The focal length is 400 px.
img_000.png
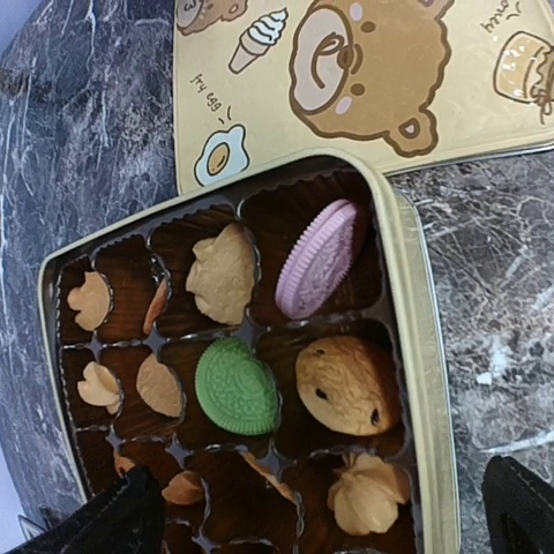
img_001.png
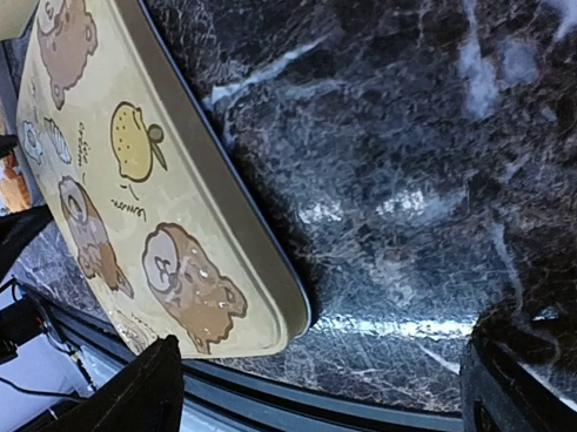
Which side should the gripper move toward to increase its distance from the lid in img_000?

left

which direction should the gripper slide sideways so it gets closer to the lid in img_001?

left

